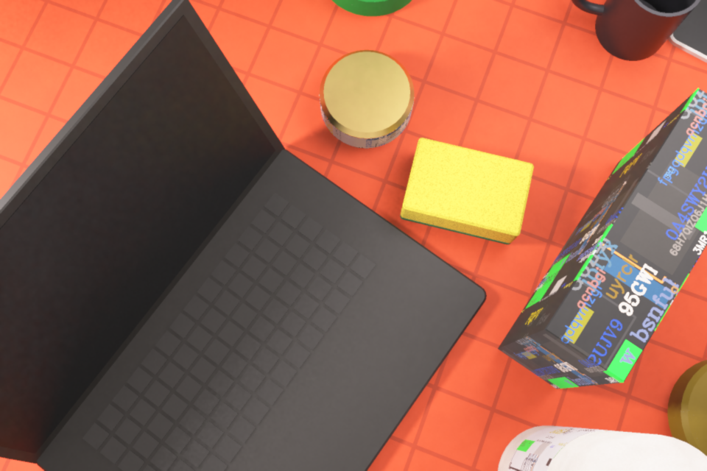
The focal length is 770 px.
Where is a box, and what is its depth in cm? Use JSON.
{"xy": [621, 260], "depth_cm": 51.3}
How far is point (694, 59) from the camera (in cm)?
72.7
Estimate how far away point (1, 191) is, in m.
0.697
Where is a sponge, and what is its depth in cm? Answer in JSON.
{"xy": [467, 191], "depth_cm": 65.7}
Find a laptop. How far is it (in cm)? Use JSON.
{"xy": [205, 286], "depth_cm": 66.5}
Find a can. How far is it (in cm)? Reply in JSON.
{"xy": [366, 98], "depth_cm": 68.1}
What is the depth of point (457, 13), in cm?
73.8
